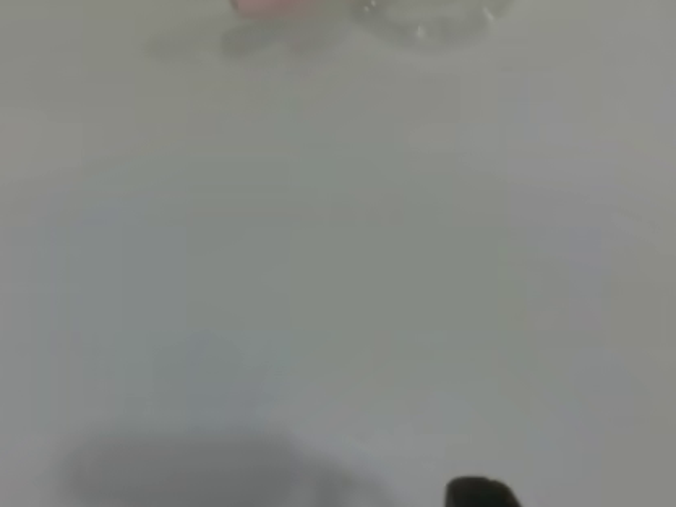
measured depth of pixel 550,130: 47 cm
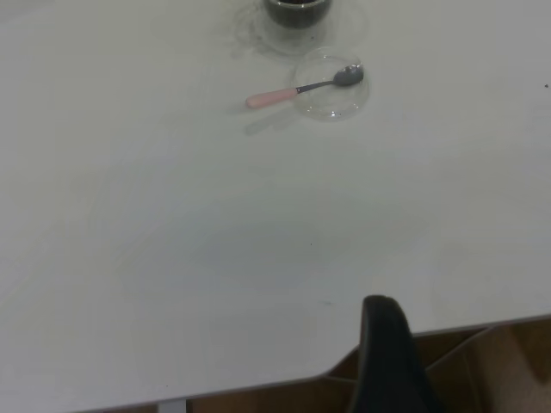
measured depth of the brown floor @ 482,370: 116 cm
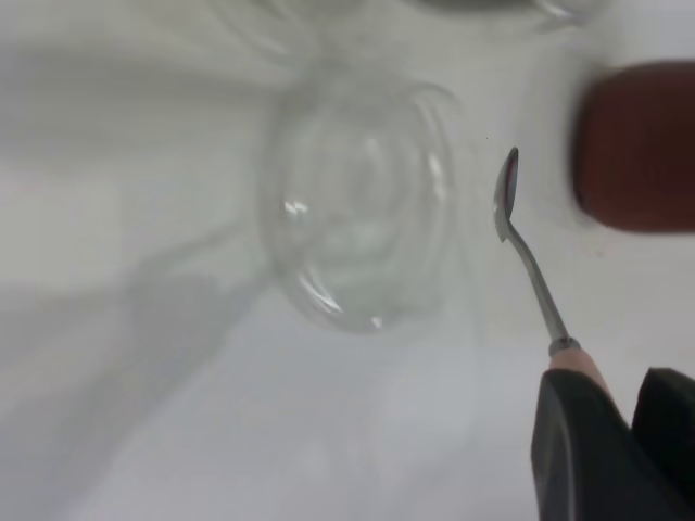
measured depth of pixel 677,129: 31 cm
